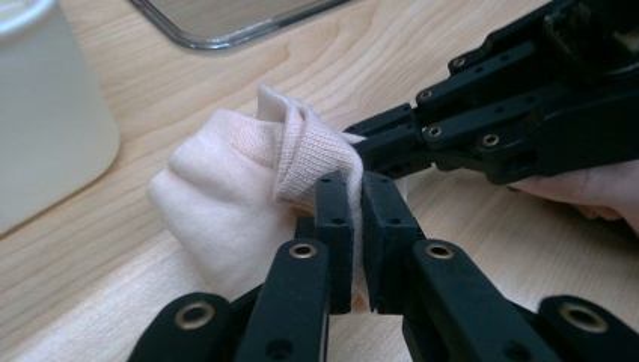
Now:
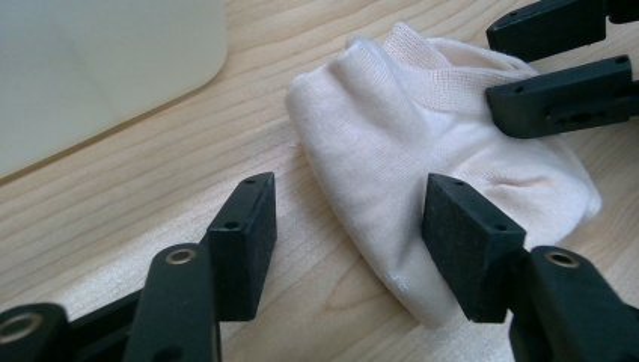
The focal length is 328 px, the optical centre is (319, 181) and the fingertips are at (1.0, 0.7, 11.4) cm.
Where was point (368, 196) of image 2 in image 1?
[224, 266]
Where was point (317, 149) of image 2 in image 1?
[176, 234]
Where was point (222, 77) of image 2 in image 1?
[118, 166]
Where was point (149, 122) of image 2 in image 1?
[46, 219]
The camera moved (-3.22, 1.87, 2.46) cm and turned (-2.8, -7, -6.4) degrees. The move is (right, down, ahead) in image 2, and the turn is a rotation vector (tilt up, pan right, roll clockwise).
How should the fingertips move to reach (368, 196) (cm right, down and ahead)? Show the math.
In image 1: (224, 266)
Lens distortion: small
With the camera's turn undone = (224, 266) rotated by (2.8, 7, 6.4) degrees = (259, 239)
Disparity in x = 259 - 368 = -109 px
Pixels from centre = 259 - 319 = -60 px
Depth = (focal length · move right - pixels from centre · move ahead) / disparity = (328 · (-3.22) - (-60) · 2.46) / (-109) = (-1056.16 - (-147.6)) / (-109) = -908.56 / (-109) = 8.3 cm
Right of the camera = (x - centre x) · depth / focal length = (368 - 319) · 8.3 / 328 = 1.2 cm
Down from the camera = (y - centre y) · depth / focal length = (196 - 181) · 8.3 / 328 = 0.4 cm
From the fingertips = (right, down, depth) - fingertips = (1.2, 0.4, 8.3) - (1.0, 0.7, 11.4) = (0.2, -0.3, -3.1) cm
Is that point where the fingertips would close? maybe
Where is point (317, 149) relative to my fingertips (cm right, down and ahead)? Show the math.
In image 1: (176, 234)
Lens distortion: small
With the camera's turn undone = (176, 234) rotated by (2.8, 7, 6.4) degrees = (218, 202)
Disparity in x = 218 - 317 = -99 px
Pixels from centre = 218 - 319 = -101 px
Depth = (focal length · move right - pixels from centre · move ahead) / disparity = (328 · (-3.22) - (-101) · 2.46) / (-99) = (-1056.16 - (-248.46)) / (-99) = -807.7 / (-99) = 8.2 cm
Right of the camera = (x - centre x) · depth / focal length = (317 - 319) · 8.2 / 328 = 0.0 cm
Down from the camera = (y - centre y) · depth / focal length = (149 - 181) · 8.2 / 328 = -0.8 cm
From the fingertips = (right, down, depth) - fingertips = (0.0, -0.8, 8.2) - (1.0, 0.7, 11.4) = (-1.0, -1.5, -3.2) cm
Is that point where the fingertips would close? no
